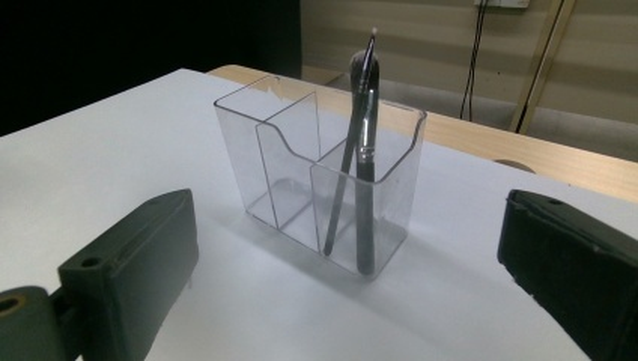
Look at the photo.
How far is it from point column 97, row 158 over to point column 91, row 91? In cm, please. Digits only. 49.3
Which of these is closer to the viewer: point column 468, row 173 or point column 569, row 98? point column 468, row 173
the depth at point column 394, row 230? In cm, please. Digits only. 21.2
How far away from the viewer does point column 270, row 45 sit? In cm, please. Digits only. 117.1
Is the separation between point column 280, row 250 and the camera under 50 cm? Yes
Which is closer to where the photo was taken from, point column 91, row 91 or point column 97, row 158? point column 97, row 158
Between point column 280, row 250 and point column 270, row 45, how far is it? In cm, please. Digits only. 107.9
